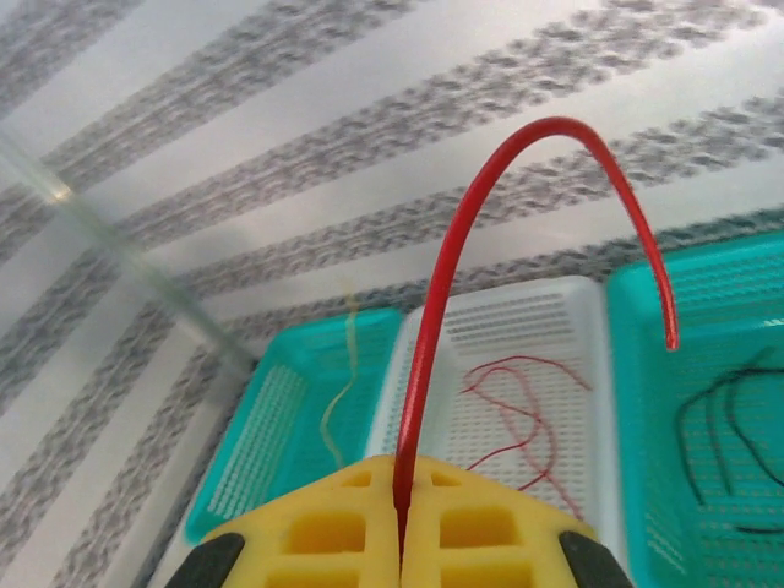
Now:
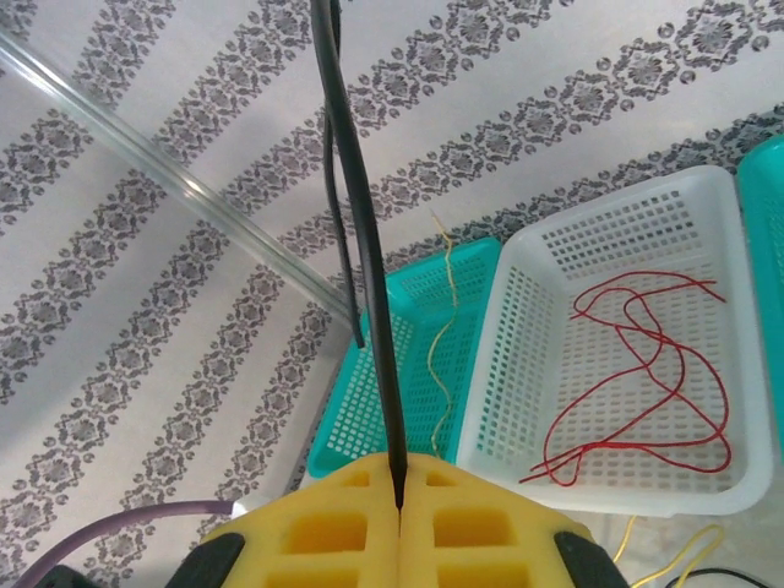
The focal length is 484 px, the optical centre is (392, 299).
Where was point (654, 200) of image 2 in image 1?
[538, 298]
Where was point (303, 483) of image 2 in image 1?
[172, 543]
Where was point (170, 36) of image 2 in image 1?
[82, 65]
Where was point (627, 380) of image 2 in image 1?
[506, 458]
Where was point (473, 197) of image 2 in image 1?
[379, 268]
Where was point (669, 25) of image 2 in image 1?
[559, 158]
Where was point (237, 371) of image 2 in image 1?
[109, 419]
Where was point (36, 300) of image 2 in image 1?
out of view
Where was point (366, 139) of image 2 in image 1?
[283, 200]
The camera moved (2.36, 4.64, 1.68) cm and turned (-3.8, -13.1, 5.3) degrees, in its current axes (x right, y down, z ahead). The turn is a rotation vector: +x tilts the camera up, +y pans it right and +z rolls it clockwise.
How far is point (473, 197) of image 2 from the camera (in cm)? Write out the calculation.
In image 1: (379, 268)
Lens distortion: small
Without the rotation = (379, 268) rotated by (3.8, 13.1, -5.3) degrees = (487, 231)
Parallax in y = 231 − 197 = 34 px
Pixels from centre = 231 − 299 = -68 px
Depth = (focal length × move down − pixels from centre × move ahead) ÷ parallax = (484 × 4.64 − (-68) × 1.68) ÷ 34 = (2245.76 − (-114.24)) ÷ 34 = 2360 ÷ 34 = 69.4 cm
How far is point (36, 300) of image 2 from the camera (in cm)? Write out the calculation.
In image 1: out of view, so can't triangulate
Depth by eye ≈ 68.2 cm
